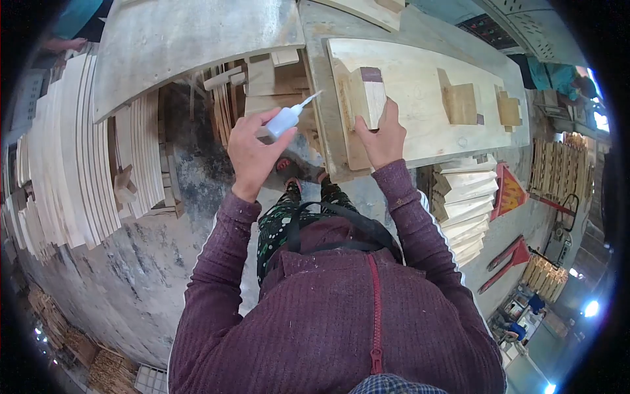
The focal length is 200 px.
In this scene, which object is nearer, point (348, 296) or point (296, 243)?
point (348, 296)

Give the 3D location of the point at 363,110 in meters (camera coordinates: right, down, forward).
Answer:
(0.091, -0.146, 0.304)

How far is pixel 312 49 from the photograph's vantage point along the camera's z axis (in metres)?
0.345

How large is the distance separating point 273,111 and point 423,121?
0.364 meters

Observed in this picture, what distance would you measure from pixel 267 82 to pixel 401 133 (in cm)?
42.5

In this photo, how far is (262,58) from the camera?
1.542 feet

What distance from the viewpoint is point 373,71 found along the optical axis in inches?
10.55

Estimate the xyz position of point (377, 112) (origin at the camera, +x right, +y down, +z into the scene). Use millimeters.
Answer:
(110, -140, 291)

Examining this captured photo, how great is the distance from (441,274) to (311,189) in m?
1.041

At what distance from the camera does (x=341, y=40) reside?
1.059ft

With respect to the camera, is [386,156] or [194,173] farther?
[194,173]

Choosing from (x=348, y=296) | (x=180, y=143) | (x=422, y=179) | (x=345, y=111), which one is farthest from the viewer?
(x=422, y=179)

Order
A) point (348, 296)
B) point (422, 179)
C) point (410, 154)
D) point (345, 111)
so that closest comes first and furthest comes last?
point (348, 296), point (345, 111), point (410, 154), point (422, 179)

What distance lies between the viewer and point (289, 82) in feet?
1.796

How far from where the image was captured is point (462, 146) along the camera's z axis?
457 millimetres

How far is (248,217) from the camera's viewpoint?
0.305 meters

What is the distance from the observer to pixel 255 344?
0.146 meters

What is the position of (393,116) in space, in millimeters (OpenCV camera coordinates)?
(135, -131, 283)

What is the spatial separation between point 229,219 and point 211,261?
7.8 cm

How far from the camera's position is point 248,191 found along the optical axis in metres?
0.304

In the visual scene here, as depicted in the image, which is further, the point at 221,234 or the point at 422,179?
the point at 422,179

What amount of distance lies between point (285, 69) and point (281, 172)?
715 millimetres

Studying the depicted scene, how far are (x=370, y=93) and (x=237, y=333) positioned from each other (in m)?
0.362
